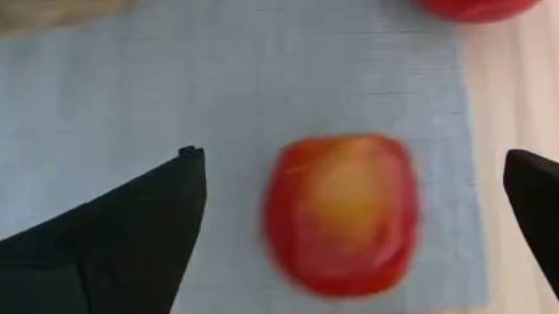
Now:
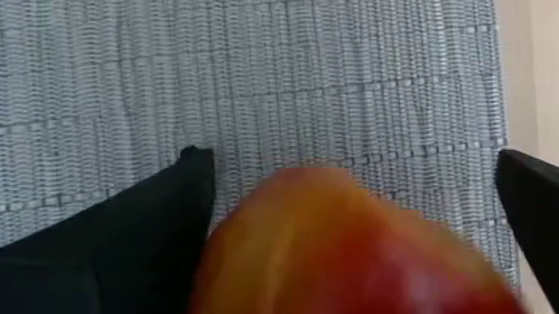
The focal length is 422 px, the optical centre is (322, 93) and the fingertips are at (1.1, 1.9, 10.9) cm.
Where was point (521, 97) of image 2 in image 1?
[486, 156]
